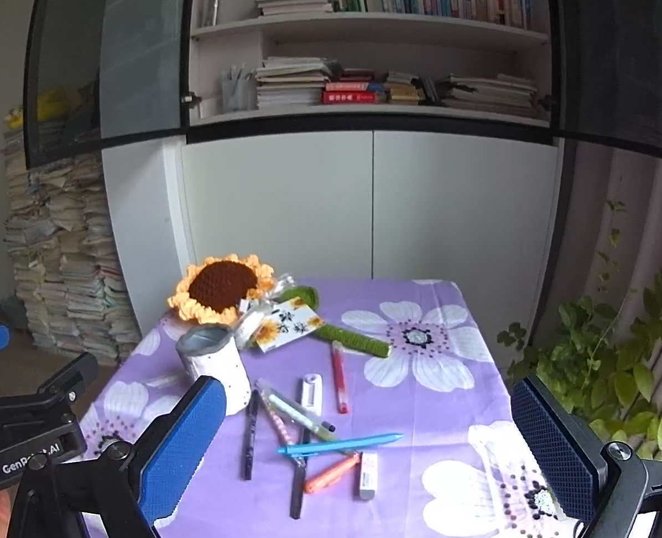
Of point (547, 373) and point (219, 480), the camera is closer to point (219, 480).
From the viewpoint of this photo, point (195, 408) is 0.092 meters away.
Comparing how far point (550, 528) and point (251, 115) are from the camera, the nearer is point (550, 528).
Depth comparison of point (503, 4) and point (607, 163): the farther is point (503, 4).
Measured in 3D, the distance from point (547, 373) to point (195, 408) is 0.646 meters.
